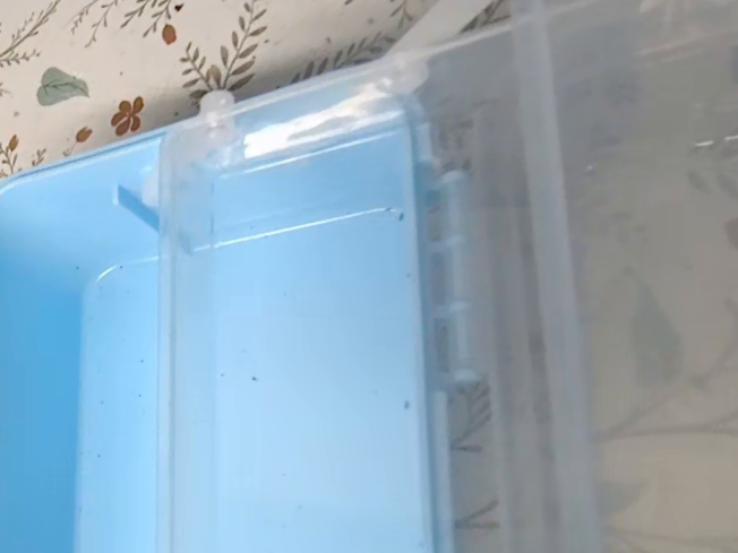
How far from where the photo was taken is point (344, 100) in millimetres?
208

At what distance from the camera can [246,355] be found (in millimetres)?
285

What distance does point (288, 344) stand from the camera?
283mm

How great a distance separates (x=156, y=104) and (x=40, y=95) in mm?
69

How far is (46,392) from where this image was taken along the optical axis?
0.864 feet

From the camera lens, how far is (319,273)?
0.288 meters

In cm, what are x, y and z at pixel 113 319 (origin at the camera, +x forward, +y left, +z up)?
(30.1, 10.2, -1.5)

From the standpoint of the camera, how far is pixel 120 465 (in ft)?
0.928

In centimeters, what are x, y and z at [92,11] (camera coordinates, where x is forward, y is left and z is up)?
(35.9, 12.9, 11.9)

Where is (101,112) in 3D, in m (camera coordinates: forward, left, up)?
(0.341, 0.119, 0.072)

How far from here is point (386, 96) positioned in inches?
8.22

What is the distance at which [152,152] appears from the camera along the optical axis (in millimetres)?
245

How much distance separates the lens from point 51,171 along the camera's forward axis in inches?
9.83

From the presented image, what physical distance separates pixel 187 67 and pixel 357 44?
0.234 ft
